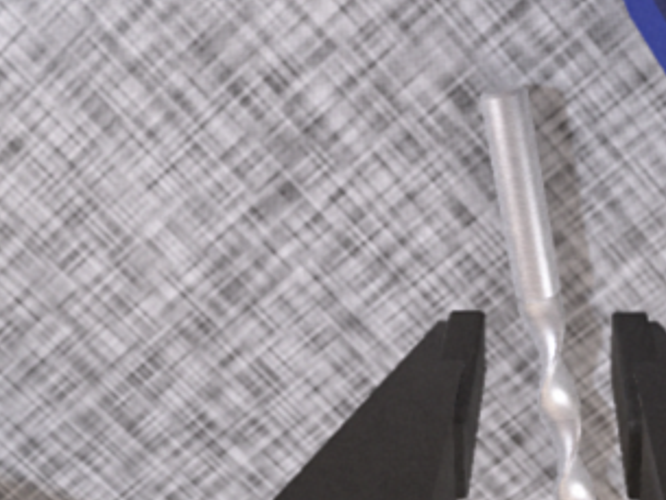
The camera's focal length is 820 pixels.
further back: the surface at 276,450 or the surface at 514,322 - The surface at 276,450
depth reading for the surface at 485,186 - 20 cm
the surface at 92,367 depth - 24 cm
